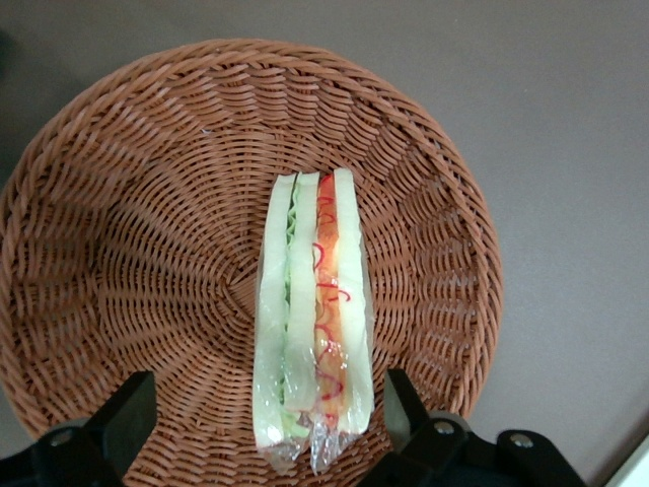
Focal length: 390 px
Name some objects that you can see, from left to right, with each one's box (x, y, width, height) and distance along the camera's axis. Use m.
- brown wicker basket: [0, 40, 502, 446]; 0.257 m
- wrapped sandwich: [253, 169, 121, 303]; 0.165 m

